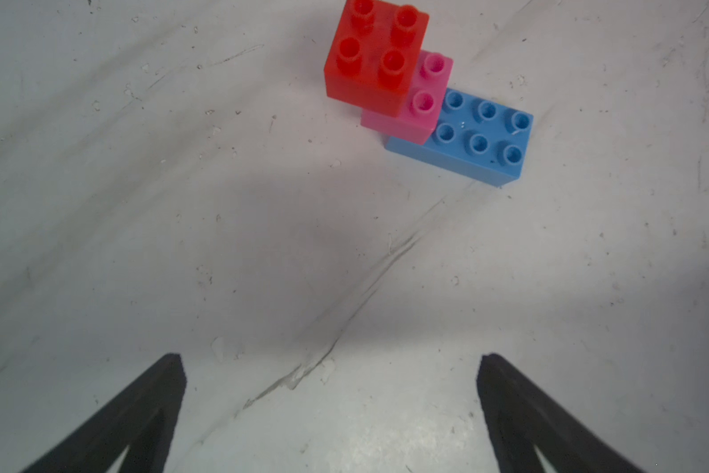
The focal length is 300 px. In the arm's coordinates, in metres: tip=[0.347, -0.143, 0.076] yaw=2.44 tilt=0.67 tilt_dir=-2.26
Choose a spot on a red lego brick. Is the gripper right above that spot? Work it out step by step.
Red lego brick: at (369, 69)
Spot straight below the gripper: (336, 334)
Gap right in the image ≈ 0.012 m
Gap up in the image ≈ 0.097 m
Image right, in the arm's axes = (cos(yaw), sin(yaw)) = (cos(2.44), sin(2.44)) = (-0.764, 0.645)
Image up, in the arm's axes = (-sin(yaw), cos(yaw)) = (-0.645, -0.764)
Move = gap right × image right + gap up × image up = 0.012 × (-0.764, 0.645) + 0.097 × (-0.645, -0.764) = (-0.072, -0.066) m
Goal = tip + move = (0.347, -0.143) + (-0.072, -0.066) = (0.275, -0.209) m
Distance to move = √((-0.072)² + (-0.066)²) = 0.098 m
Lined up (within 0.02 m)? 0.098 ≥ 0.02, so no
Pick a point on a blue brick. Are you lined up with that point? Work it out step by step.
Blue brick: at (476, 143)
Spot straight below the gripper: (336, 334)
Gap right in the image ≈ 0.067 m
Gap up in the image ≈ 0.084 m
Image right, in the arm's axes = (cos(yaw), sin(yaw)) = (cos(2.44), sin(2.44)) = (-0.764, 0.645)
Image up, in the arm's axes = (-sin(yaw), cos(yaw)) = (-0.645, -0.764)
Move = gap right × image right + gap up × image up = 0.067 × (-0.764, 0.645) + 0.084 × (-0.645, -0.764) = (-0.105, -0.021) m
Goal = tip + move = (0.347, -0.143) + (-0.105, -0.021) = (0.242, -0.164) m
Distance to move = √((-0.105)² + (-0.021)²) = 0.107 m
Lined up (within 0.02 m)? 0.107 ≥ 0.02, so no
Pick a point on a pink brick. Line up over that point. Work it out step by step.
Pink brick: at (411, 124)
Spot straight below the gripper: (336, 334)
Gap right in the image ≈ 0.031 m
Gap up in the image ≈ 0.085 m
Image right, in the arm's axes = (cos(yaw), sin(yaw)) = (cos(2.44), sin(2.44)) = (-0.764, 0.645)
Image up, in the arm's axes = (-sin(yaw), cos(yaw)) = (-0.645, -0.764)
Move = gap right × image right + gap up × image up = 0.031 × (-0.764, 0.645) + 0.085 × (-0.645, -0.764) = (-0.079, -0.045) m
Goal = tip + move = (0.347, -0.143) + (-0.079, -0.045) = (0.268, -0.188) m
Distance to move = √((-0.079)² + (-0.045)²) = 0.091 m
Lined up before the move (within 0.02 m)? 0.091 ≥ 0.02, so no
